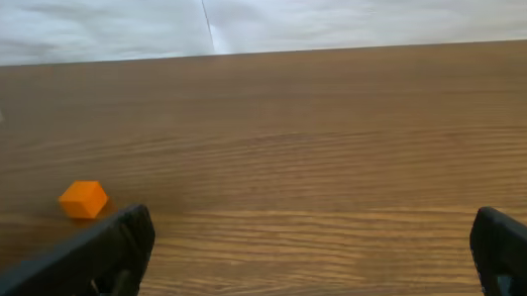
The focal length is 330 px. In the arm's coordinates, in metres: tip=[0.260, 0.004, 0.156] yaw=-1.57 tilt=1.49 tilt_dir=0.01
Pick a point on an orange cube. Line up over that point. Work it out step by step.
Orange cube: at (84, 199)
Going straight down, the gripper lands: below the picture
Offset right in the picture ≈ -0.237 m
Offset up in the picture ≈ 0.158 m
Picture right, in the arm's axes = (cos(yaw), sin(yaw)) = (cos(-1.57), sin(-1.57)) = (0.001, -1.000)
Picture up, in the arm's axes = (-sin(yaw), cos(yaw)) = (1.000, 0.001)
Move = offset right × picture right + offset up × picture up = -0.237 × (0.001, -1.000) + 0.158 × (1.000, 0.001) = (0.158, 0.237) m
Goal = tip + move = (0.260, 0.004) + (0.158, 0.237) = (0.418, 0.241) m
Length of the move = √(0.158² + 0.237²) = 0.285 m
Lined up before the move (within 0.02 m)? 0.285 ≥ 0.02, so no
